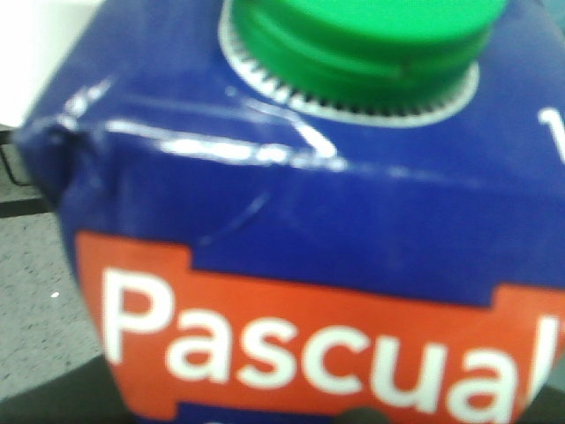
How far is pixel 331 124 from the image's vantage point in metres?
0.050

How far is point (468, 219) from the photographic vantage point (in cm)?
4.9

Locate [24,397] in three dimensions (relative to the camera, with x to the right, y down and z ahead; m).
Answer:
(-0.038, 0.030, 0.063)

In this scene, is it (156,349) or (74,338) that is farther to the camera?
(74,338)

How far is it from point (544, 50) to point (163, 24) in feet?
0.167

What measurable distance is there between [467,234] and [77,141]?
0.045m

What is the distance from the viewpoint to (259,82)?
0.052m

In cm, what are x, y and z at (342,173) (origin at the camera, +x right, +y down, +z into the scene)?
(0.7, -0.2, 4.7)

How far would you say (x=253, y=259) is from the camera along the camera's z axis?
51 mm

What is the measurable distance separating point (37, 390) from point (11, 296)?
25.2 centimetres

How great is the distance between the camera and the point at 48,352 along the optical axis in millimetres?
244

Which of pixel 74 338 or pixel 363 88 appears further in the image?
pixel 74 338

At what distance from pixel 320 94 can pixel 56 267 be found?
303mm

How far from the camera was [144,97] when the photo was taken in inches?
1.93

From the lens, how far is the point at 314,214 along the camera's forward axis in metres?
0.049

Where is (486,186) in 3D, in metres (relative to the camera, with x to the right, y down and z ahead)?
(0.022, -0.001, 0.048)

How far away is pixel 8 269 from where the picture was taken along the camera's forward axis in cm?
29.4

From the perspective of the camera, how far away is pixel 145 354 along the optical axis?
57 millimetres

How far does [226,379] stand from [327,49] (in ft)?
0.142

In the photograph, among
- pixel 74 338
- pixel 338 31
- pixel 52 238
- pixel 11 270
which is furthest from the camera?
pixel 52 238

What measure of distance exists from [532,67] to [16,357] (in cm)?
27.7

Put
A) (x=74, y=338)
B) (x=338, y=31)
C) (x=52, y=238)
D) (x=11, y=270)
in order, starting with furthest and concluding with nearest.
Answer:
(x=52, y=238), (x=11, y=270), (x=74, y=338), (x=338, y=31)

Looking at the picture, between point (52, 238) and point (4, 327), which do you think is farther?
point (52, 238)
